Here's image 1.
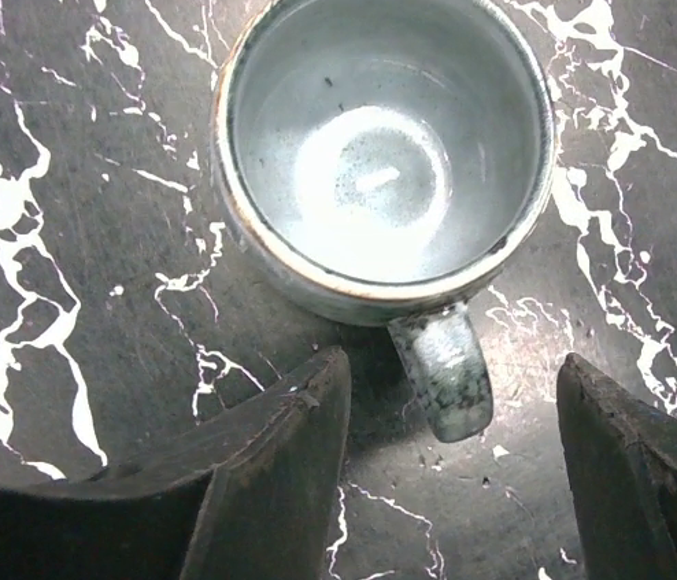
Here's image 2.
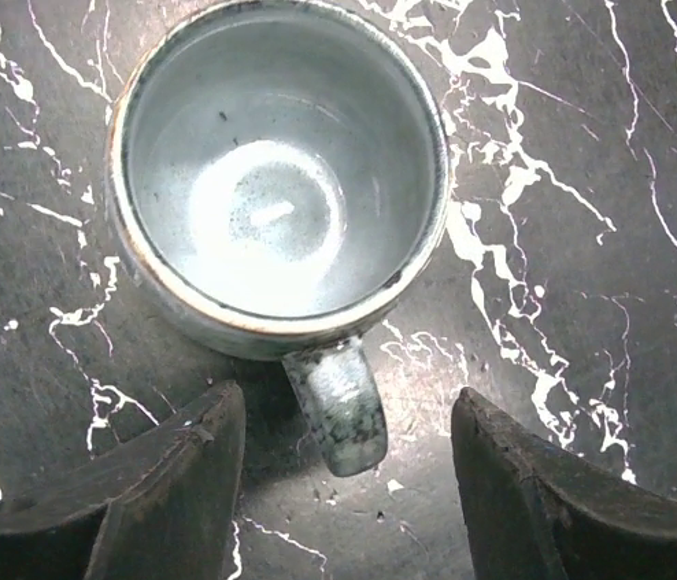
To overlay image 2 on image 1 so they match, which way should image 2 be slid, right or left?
right

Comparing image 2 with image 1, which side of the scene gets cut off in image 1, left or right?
right

